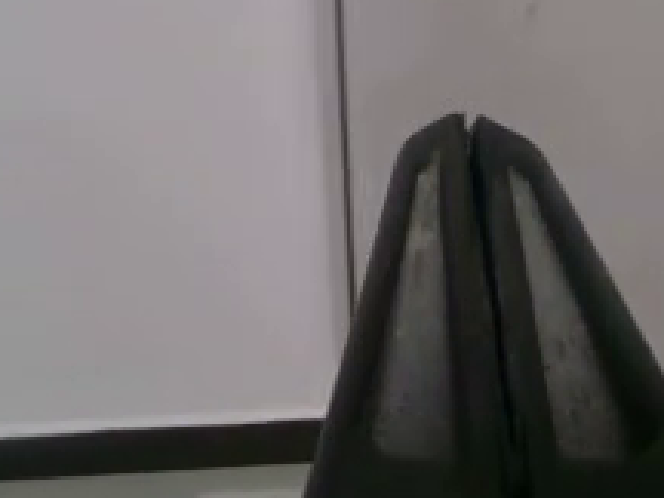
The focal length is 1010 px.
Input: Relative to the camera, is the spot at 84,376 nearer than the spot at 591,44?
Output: no
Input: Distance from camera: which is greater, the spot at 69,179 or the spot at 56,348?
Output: spot at 56,348
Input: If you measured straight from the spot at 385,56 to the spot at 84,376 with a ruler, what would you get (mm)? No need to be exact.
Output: 655
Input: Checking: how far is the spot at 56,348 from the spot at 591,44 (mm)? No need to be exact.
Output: 673
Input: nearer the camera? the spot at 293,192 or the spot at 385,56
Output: spot at 385,56
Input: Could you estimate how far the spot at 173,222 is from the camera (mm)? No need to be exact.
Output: 850
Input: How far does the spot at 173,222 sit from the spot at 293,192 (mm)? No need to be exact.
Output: 105
